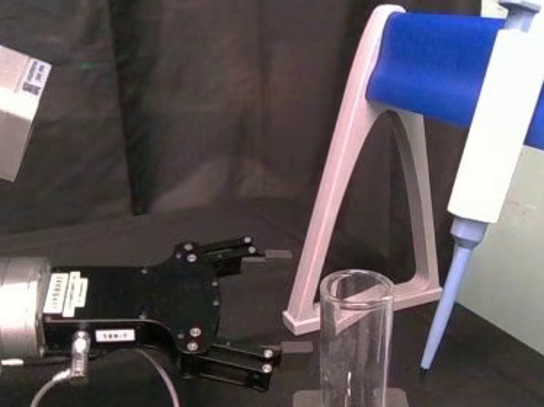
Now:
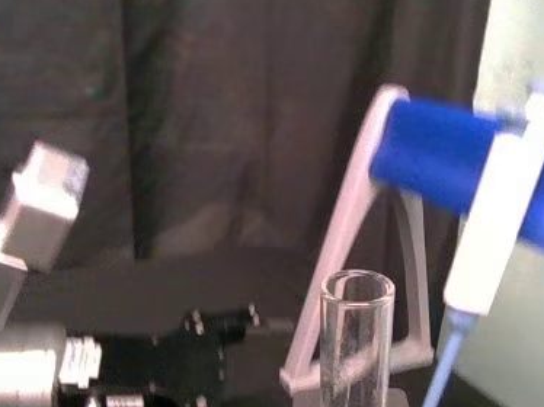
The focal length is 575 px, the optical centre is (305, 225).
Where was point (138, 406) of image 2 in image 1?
[129, 337]
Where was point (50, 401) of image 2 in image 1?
[34, 333]
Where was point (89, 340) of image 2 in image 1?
[75, 273]
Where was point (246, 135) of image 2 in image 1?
[241, 80]
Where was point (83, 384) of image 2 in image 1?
[68, 314]
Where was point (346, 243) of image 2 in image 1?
[346, 169]
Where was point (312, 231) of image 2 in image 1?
[314, 179]
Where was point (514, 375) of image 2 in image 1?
[526, 317]
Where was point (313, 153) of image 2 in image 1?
[311, 96]
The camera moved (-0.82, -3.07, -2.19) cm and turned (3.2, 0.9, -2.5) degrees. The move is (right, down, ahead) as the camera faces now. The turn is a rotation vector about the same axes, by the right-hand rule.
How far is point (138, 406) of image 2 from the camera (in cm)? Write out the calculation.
Match in image 1: (129, 337)
Lens distortion: small
Without the rotation = (129, 337) rotated by (-3.2, -0.9, 2.5) degrees = (111, 363)
Disparity in y = 363 - 406 = -43 px
Pixels from centre = 363 - 225 = 138 px
Depth = (focal length * move down - pixels from centre * move ahead) / disparity = (575 * (-3.07) - 138 * (-2.19)) / (-43) = (-1765.25 - (-302.22)) / (-43) = -1463.03 / (-43) = 34.0 cm
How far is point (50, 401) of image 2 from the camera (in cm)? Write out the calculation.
Match in image 1: (34, 333)
Lens distortion: small
Without the rotation = (34, 333) rotated by (-3.2, -0.9, 2.5) degrees = (14, 355)
Disparity in y = 355 - 401 = -46 px
Pixels from centre = 355 - 225 = 130 px
Depth = (focal length * move down - pixels from centre * move ahead) / disparity = (575 * (-3.07) - 130 * (-2.19)) / (-46) = (-1765.25 - (-284.7)) / (-46) = -1480.55 / (-46) = 32.2 cm
